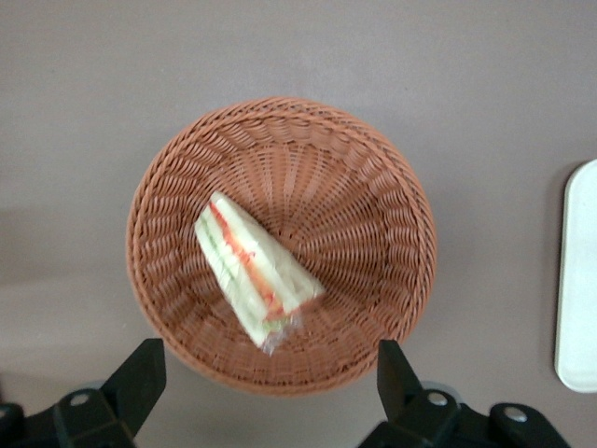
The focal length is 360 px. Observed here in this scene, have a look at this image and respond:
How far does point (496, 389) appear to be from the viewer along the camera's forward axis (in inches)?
16.80

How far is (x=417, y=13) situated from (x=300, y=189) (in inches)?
7.87

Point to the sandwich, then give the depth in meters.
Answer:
[252,271], 0.295 meters

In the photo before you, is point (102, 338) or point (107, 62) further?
point (102, 338)

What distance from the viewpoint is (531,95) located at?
0.355 m

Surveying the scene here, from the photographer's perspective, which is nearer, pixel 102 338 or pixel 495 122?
pixel 495 122

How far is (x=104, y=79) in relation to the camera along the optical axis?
361mm

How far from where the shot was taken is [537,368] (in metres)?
0.419

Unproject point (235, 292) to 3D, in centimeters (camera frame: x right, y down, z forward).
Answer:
(-5.3, 5.2, 29.5)

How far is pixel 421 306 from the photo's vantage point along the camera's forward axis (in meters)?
0.344

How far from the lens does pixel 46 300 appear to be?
16.32 inches

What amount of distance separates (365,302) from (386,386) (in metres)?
0.264

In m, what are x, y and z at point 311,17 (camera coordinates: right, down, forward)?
(0.010, -0.203, 0.345)

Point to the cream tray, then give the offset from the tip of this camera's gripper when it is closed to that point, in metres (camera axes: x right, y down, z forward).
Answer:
[580,280], offset (0.319, 0.004, 0.231)

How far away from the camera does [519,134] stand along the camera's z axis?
364 mm

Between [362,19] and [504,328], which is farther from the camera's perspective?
[504,328]

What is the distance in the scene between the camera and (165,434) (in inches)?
17.76

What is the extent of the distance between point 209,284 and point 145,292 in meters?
0.066

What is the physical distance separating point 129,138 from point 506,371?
1.629 feet

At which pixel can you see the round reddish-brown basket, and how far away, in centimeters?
(373, 233), 37.5 centimeters
